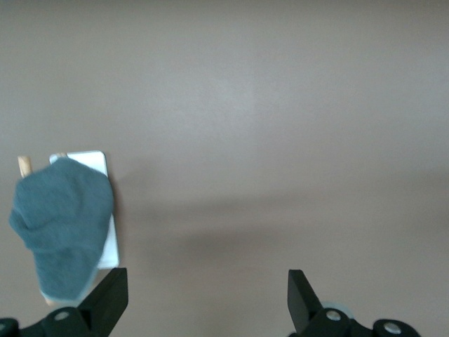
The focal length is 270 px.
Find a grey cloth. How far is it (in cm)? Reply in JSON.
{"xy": [63, 203], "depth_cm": 43.7}
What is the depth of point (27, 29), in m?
0.51
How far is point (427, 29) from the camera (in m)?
0.52
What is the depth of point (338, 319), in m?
0.10
